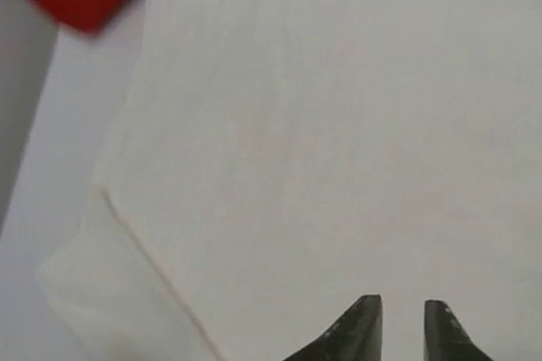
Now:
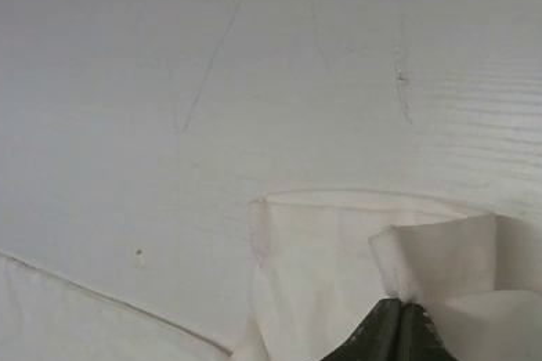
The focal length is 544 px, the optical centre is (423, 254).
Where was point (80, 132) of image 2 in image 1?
out of view
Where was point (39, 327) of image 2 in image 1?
[366, 2]
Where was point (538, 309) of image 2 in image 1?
out of view
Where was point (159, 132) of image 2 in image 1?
out of view
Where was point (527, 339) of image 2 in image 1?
out of view
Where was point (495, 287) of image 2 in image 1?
out of view
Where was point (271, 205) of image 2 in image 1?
out of view
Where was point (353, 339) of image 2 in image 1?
on the gripper
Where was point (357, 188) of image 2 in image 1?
out of view
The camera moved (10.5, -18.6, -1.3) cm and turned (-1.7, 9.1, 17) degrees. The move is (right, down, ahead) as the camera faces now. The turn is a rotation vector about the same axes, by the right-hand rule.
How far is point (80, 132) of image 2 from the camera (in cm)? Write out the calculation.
In image 1: out of view, so can't triangulate
Depth by eye: about 29.9 cm
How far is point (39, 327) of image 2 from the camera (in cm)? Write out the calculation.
In image 1: (366, 2)
Lens distortion: too large to triangulate
Depth by eye: about 33.1 cm
